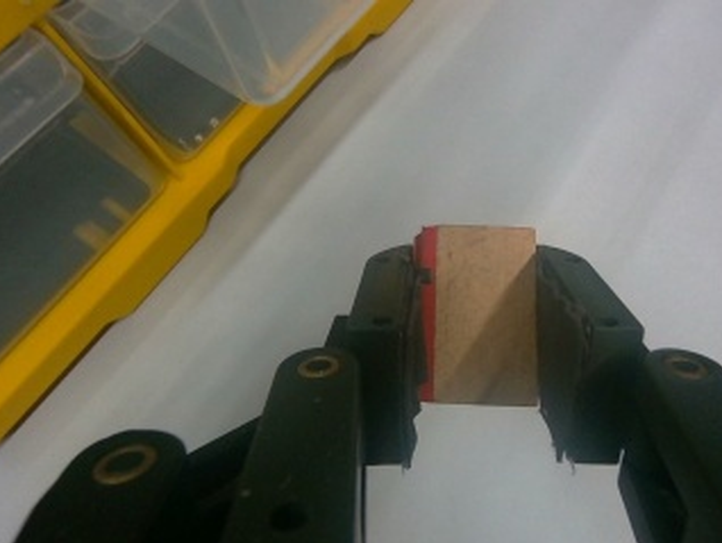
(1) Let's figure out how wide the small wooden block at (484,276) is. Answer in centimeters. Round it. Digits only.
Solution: 2
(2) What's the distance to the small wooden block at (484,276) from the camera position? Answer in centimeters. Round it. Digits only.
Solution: 9
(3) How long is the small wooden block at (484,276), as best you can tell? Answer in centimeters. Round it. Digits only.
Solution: 3
